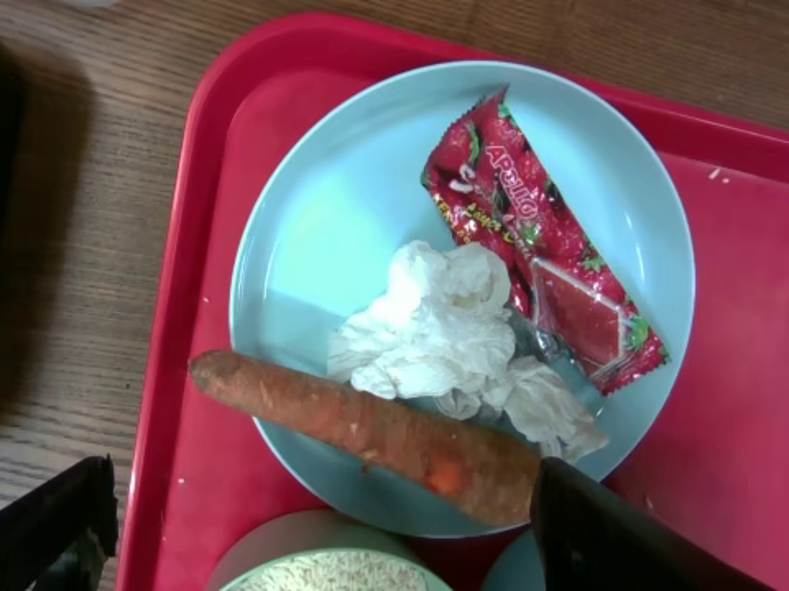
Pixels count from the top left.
What lateral offset separates the orange carrot from the gripper's fingertips? Measure in millimeters. Tell me briefly.
Should be 51mm right.
What's the lateral misalignment of the tray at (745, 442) relative to the jaws? Measure in millimeters. Tell me briefly.
Best guess: 200mm right.
How far should the hand move laterally to line up with the plate at (344, 207)? Measure in millimeters. Answer in a sentence.
It comes to 7mm right.
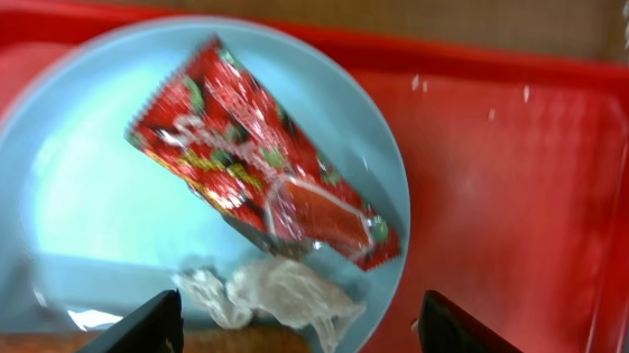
What lateral offset separates the plate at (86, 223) from the gripper's fingertips? Measure in millimeters. Tell me briefly.
Should be 94mm left.
What's the lateral misalignment of the tray at (528, 132) relative to the jaws? Measure in millimeters. Tell me briefly.
Best guess: 140mm right.
